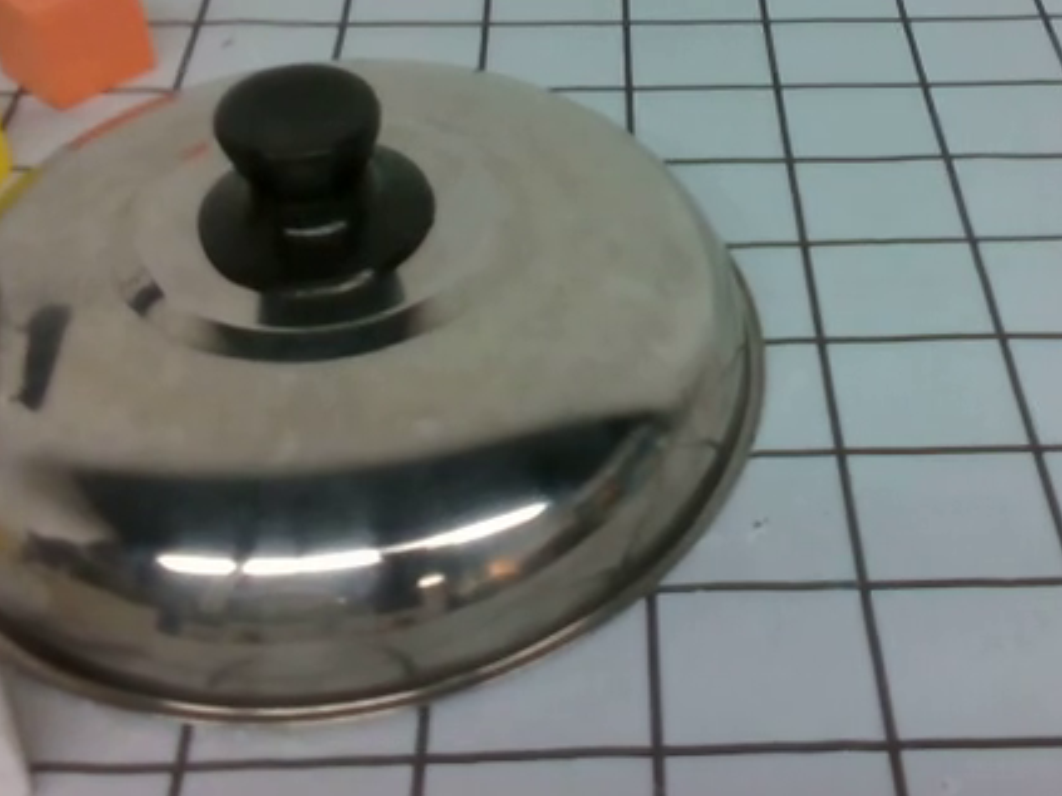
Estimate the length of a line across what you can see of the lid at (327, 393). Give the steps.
Physical size ≈ 14.8 cm
Edges: (327, 66), (327, 714)
Size in the image = 714 − 66 = 648 px
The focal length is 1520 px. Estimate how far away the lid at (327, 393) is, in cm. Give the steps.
Distance = focal length × physical size ÷ size in the image = 1520 × 14.8 ÷ 648 = 34.7 cm
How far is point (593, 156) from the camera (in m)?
0.415
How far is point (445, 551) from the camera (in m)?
0.318
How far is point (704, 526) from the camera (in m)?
0.369
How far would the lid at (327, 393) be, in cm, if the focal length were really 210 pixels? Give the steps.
Distance = focal length × physical size ÷ size in the image = 210 × 14.8 ÷ 648 = 4.8 cm
